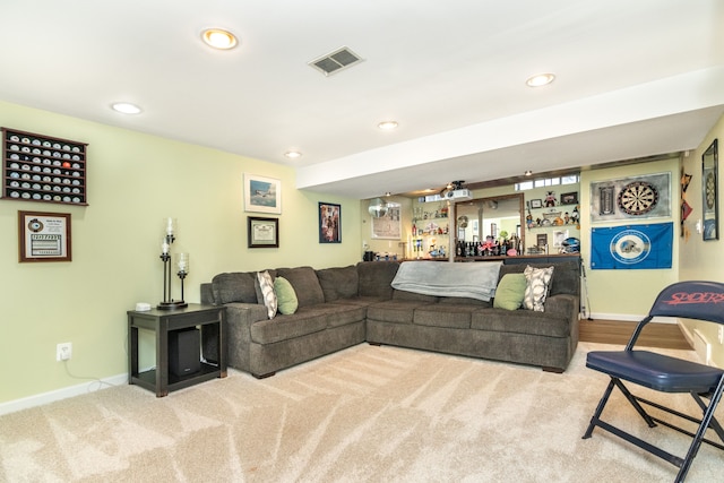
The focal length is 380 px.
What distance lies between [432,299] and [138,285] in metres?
2.96

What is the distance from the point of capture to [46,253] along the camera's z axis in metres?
2.75

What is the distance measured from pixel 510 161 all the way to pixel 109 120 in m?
3.48

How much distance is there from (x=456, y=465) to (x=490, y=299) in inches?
92.5

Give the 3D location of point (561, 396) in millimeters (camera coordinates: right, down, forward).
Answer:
(1386, 1076, 2623)

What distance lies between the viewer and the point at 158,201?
3.41 meters

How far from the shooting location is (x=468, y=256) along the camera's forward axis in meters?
6.23

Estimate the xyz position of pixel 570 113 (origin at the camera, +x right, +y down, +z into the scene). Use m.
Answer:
(1.54, -0.94, 2.78)

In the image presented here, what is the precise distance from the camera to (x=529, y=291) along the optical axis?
3531 mm

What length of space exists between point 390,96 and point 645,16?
1.43 meters

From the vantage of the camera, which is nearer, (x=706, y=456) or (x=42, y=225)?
(x=706, y=456)

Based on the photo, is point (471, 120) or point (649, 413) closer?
point (649, 413)

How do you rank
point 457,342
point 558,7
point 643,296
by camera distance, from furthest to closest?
point 643,296 → point 457,342 → point 558,7

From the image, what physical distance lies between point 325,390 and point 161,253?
6.23 ft

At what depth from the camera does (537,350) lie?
3.21 metres

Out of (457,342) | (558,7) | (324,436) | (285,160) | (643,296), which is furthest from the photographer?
(643,296)

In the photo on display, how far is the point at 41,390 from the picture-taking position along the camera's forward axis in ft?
8.88

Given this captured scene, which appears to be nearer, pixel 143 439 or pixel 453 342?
pixel 143 439

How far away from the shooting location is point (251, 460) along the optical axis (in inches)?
73.4

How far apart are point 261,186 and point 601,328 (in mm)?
4580

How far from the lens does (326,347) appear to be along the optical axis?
3.69m

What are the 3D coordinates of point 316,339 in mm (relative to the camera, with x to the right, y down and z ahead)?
(-435, 935, 3590)

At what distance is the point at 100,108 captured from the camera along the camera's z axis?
2.74 meters
